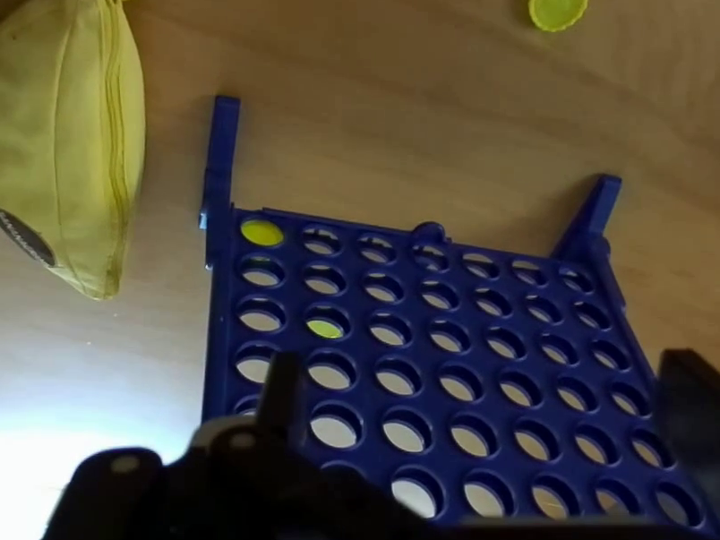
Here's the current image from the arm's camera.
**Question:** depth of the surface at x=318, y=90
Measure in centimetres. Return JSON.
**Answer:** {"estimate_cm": 39.5}

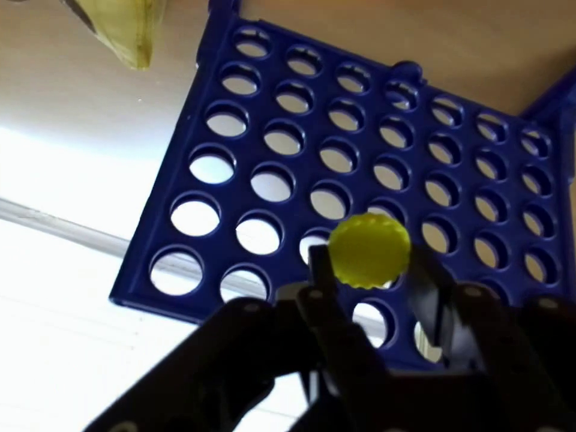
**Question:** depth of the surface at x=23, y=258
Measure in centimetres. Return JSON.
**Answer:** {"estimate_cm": 62.5}

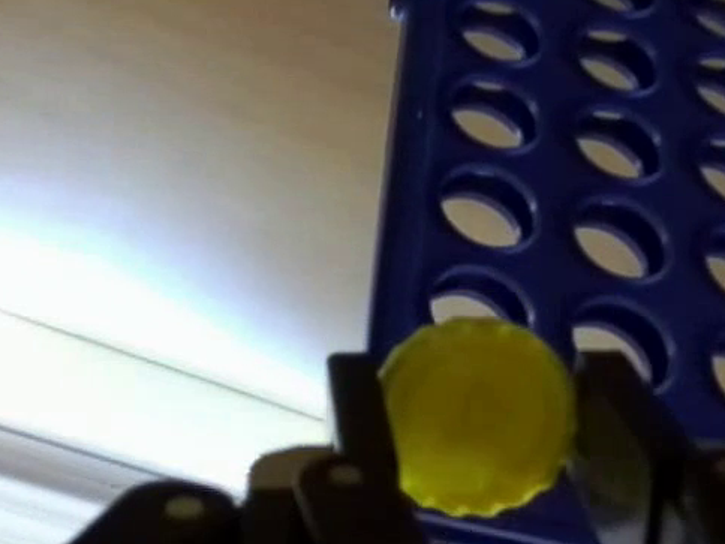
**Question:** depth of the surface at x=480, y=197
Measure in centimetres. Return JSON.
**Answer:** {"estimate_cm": 26.6}

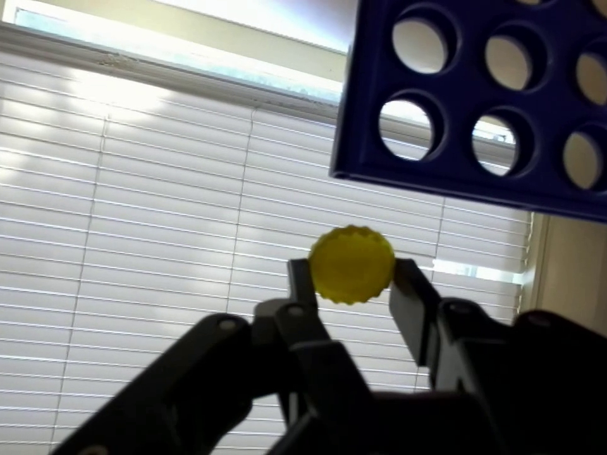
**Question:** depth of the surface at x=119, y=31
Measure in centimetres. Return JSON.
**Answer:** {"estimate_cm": 62.7}

